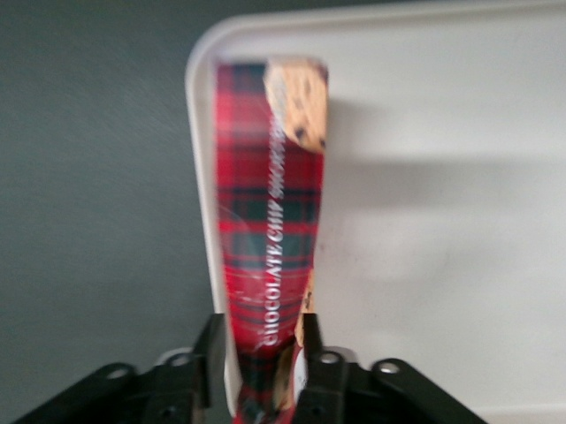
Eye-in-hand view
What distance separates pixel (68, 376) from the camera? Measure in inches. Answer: 9.2 inches
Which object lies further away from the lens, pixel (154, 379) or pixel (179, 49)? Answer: pixel (179, 49)
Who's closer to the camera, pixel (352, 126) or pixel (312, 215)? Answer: pixel (312, 215)
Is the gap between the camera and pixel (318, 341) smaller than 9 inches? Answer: yes
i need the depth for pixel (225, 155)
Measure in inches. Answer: 4.9 inches
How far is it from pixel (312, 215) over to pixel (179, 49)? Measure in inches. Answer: 4.8 inches
